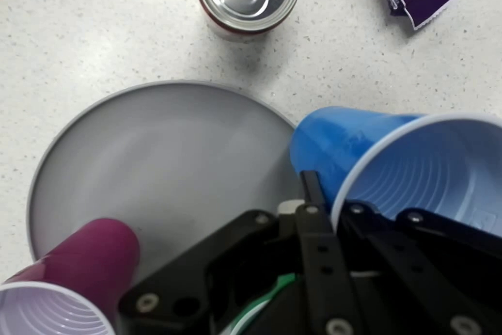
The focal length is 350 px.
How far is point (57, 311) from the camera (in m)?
0.27
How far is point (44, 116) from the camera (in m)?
0.29
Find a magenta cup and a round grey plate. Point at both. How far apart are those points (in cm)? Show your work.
Magenta cup: pixel (85, 266), depth: about 23.2 cm
Round grey plate: pixel (167, 159), depth: about 30.4 cm
Difference in the image plane: about 7.8 cm
Depth difference = 30.4 - 23.2 = 7.2 cm
Distance = sqrt(difference in the image plane^2 + depth difference^2) = sqrt(7.8^2 + 7.2^2) = 10.6 cm
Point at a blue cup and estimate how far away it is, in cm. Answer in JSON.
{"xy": [451, 164], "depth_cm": 17.5}
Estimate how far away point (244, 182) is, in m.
0.31
